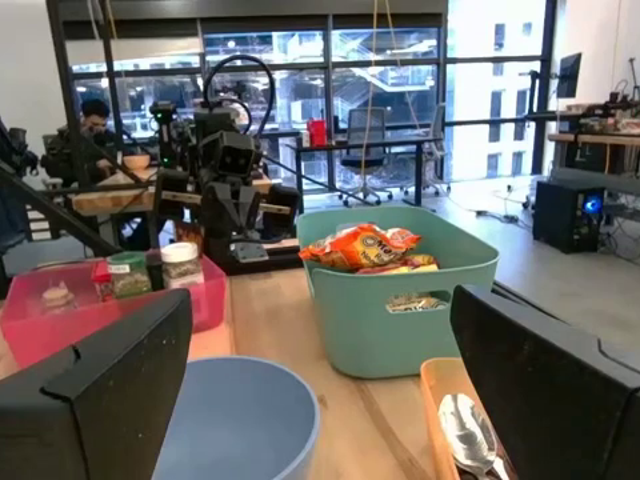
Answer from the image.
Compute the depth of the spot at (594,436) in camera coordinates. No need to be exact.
Roughly 0.07 m

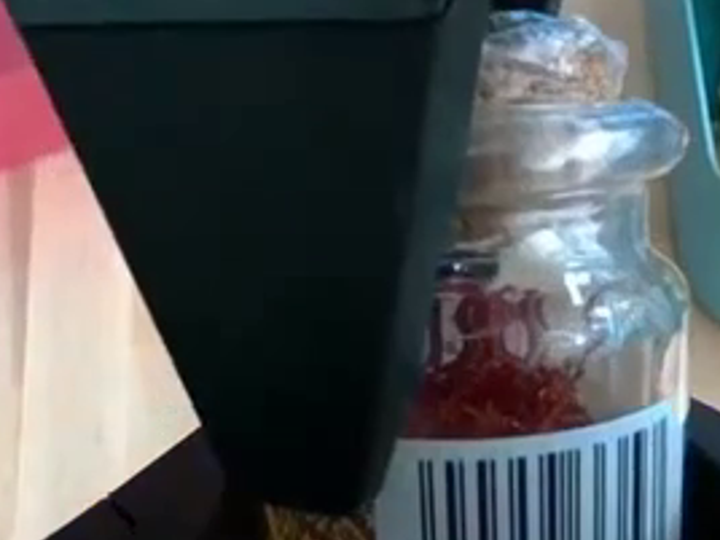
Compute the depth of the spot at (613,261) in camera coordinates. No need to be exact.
Roughly 0.07 m

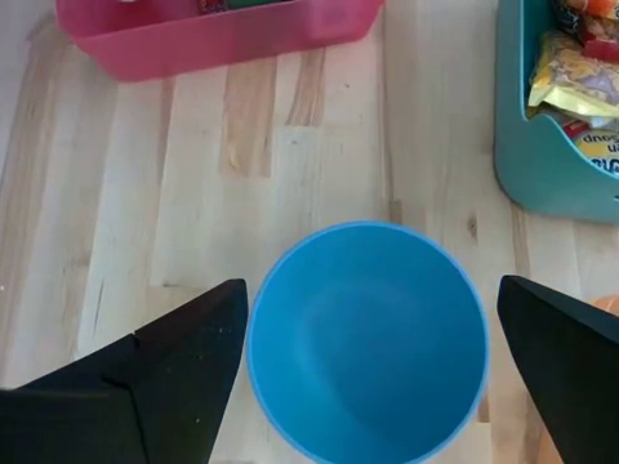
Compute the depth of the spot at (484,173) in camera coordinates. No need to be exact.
Roughly 0.36 m

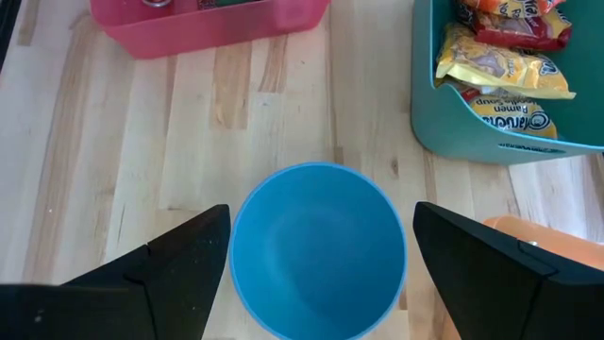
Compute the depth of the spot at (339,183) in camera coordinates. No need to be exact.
Roughly 0.29 m

